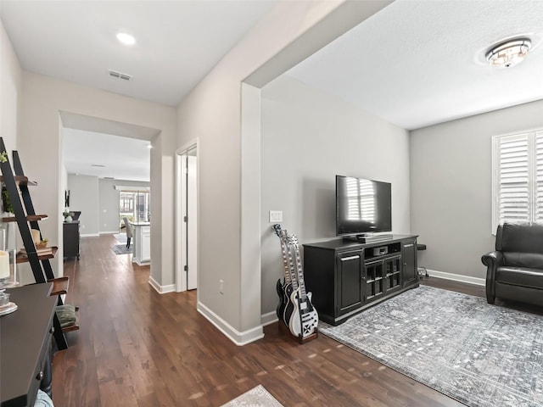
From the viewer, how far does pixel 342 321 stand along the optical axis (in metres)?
2.77

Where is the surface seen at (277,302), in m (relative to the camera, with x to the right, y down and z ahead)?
(0.07, 1.14, 2.94)

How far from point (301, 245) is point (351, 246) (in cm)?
59

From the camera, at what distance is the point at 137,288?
4.04 m

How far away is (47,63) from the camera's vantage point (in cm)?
270

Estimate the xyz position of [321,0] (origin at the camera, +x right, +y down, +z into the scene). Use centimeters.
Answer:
(31, -126, 158)

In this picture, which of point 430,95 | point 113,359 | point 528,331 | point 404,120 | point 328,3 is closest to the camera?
point 328,3

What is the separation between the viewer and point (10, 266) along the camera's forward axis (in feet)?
4.49

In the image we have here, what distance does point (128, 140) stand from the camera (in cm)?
545

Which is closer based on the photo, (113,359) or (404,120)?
(113,359)

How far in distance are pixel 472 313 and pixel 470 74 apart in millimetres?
2824

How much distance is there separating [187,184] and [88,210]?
9808 mm

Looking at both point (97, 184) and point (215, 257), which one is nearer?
point (215, 257)

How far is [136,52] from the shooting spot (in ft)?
8.38

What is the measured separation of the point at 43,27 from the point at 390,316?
441 cm

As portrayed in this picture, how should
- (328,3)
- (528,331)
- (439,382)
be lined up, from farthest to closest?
(528,331) → (439,382) → (328,3)

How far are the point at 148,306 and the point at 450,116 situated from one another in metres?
5.53

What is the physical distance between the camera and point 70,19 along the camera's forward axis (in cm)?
213

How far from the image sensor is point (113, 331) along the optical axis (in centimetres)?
264

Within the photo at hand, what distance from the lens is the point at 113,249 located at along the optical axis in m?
7.86

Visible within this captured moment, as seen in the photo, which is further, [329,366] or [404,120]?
[404,120]

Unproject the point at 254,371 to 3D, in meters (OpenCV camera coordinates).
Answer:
(-0.13, 1.29, 1.96)

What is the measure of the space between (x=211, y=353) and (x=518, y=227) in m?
4.34
